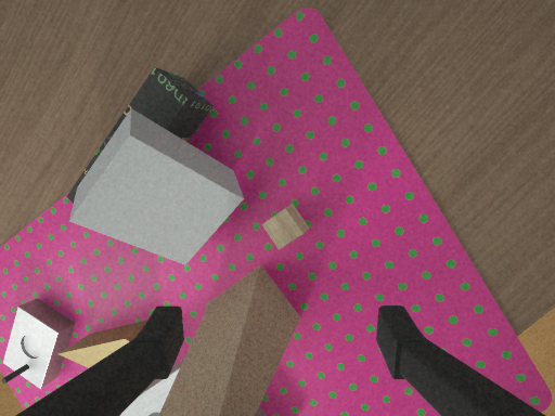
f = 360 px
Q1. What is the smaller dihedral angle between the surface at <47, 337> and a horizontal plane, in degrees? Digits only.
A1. 0

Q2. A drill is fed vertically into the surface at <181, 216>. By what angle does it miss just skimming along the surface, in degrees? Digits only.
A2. 47

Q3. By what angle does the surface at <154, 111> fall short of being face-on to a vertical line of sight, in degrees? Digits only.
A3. 0

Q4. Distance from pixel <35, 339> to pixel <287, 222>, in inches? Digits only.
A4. 12.2

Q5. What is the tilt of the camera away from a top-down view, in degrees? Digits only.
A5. 18

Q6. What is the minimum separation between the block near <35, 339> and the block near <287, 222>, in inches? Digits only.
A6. 9.9

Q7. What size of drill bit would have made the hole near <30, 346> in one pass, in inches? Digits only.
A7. 1.1

